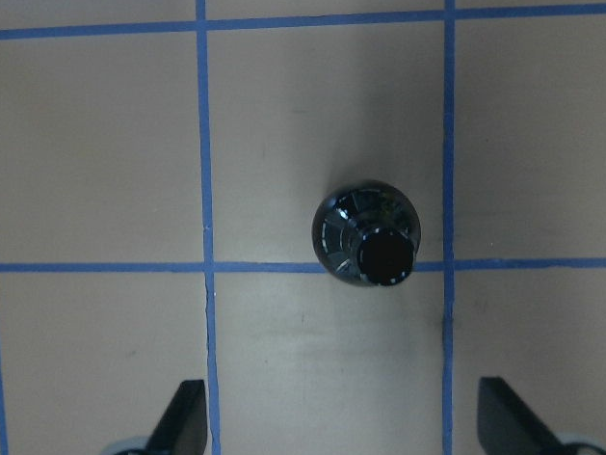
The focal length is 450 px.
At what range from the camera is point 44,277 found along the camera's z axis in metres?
0.469

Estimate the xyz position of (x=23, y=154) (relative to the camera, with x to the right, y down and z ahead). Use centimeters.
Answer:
(-28.8, -7.5, 45.9)

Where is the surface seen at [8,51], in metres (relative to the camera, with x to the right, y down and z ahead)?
(-0.299, -0.178, 0.450)

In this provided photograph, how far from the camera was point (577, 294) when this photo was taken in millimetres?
438

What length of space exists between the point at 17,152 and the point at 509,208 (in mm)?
500

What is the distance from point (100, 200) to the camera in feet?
1.505

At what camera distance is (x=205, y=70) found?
440 mm

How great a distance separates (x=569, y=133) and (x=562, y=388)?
0.255m

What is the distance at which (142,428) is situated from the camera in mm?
478

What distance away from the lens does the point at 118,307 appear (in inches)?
18.42

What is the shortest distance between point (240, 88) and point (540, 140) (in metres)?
0.296

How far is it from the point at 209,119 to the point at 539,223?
0.340m

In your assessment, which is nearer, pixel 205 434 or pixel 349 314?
pixel 205 434

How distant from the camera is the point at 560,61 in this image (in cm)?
41.9

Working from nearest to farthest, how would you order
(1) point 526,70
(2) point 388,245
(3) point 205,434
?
(3) point 205,434
(2) point 388,245
(1) point 526,70

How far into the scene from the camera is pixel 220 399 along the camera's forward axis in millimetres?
470

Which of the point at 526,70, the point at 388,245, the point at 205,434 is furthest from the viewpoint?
the point at 526,70

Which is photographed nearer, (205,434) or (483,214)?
(205,434)

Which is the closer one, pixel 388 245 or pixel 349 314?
pixel 388 245

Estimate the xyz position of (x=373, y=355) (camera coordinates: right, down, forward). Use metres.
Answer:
(0.072, 0.131, 0.456)

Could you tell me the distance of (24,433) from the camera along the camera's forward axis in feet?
1.597

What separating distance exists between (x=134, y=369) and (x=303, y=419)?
18.6 cm

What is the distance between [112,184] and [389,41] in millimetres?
310
